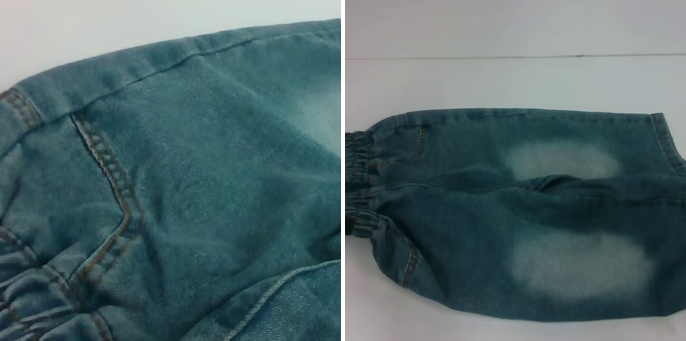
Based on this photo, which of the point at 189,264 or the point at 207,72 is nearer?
the point at 189,264

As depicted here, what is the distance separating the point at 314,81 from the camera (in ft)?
1.39

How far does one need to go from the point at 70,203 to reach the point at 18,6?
0.15m

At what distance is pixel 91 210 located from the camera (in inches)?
10.56

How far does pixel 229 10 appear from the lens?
44.9cm

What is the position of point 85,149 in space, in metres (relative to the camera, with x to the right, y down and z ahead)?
(-0.040, -0.010, 0.292)

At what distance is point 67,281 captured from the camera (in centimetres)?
23.9

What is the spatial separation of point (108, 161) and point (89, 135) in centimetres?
1.7

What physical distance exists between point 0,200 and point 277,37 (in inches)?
10.16

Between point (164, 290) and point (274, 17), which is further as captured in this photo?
point (274, 17)

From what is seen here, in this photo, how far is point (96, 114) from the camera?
0.31m

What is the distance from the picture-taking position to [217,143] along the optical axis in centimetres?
33.2

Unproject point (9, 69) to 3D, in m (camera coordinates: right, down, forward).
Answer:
(-0.084, -0.053, 0.329)

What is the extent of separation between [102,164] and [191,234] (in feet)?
0.17

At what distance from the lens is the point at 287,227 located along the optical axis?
30.0 cm

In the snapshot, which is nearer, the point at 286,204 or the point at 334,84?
the point at 286,204

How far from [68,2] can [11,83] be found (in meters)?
0.09

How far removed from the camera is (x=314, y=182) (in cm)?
33.1

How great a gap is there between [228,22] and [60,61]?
0.14 meters

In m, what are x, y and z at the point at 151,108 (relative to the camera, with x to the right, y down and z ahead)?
(-0.010, -0.033, 0.328)

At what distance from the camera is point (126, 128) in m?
0.31
